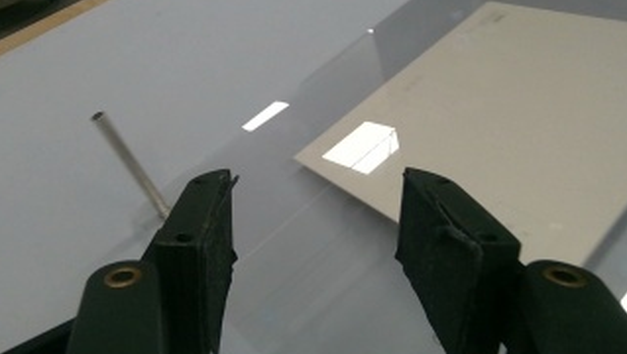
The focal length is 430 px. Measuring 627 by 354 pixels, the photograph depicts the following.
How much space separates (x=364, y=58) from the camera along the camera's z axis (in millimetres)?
289

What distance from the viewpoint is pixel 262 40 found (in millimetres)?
308

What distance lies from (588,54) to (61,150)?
0.331m

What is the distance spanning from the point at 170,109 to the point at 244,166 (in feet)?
0.241

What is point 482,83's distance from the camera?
267mm

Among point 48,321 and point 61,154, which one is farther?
point 61,154

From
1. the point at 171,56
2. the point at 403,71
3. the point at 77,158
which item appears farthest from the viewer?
the point at 171,56

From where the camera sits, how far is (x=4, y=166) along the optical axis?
24.8cm

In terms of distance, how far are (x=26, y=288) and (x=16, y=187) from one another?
0.071 metres

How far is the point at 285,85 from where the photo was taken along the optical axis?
0.277 m

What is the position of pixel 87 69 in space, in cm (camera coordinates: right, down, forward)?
(-16.8, -8.0, 30.1)

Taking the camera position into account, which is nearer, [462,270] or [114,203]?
[462,270]

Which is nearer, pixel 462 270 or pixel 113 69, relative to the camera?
pixel 462 270

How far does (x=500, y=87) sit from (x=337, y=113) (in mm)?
97

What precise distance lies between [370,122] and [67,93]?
212 millimetres

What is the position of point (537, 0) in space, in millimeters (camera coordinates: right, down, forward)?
(156, -124, 314)

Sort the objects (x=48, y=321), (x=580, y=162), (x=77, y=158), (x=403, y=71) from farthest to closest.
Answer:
(x=403, y=71) > (x=77, y=158) > (x=580, y=162) > (x=48, y=321)

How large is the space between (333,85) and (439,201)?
0.197 m

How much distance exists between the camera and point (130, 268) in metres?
0.067

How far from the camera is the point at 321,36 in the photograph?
30.6cm

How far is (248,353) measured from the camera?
0.178 m

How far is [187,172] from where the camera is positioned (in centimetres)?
23.8

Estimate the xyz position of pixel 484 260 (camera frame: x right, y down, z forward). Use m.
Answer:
(0.028, 0.014, 0.073)
